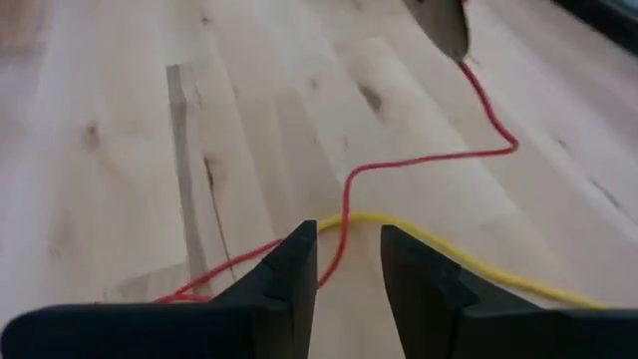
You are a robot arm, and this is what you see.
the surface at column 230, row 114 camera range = 0.219 metres.
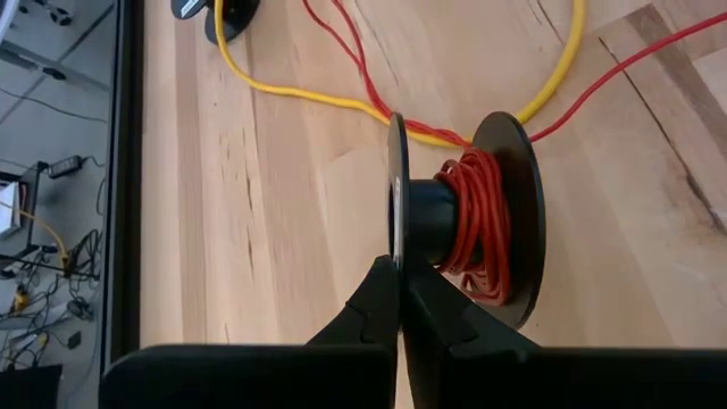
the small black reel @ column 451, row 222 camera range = 0.106 metres.
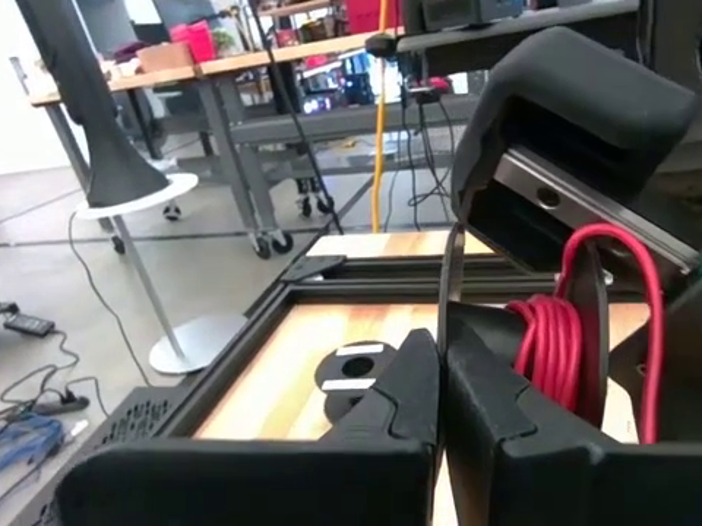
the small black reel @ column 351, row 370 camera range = 0.371 metres.
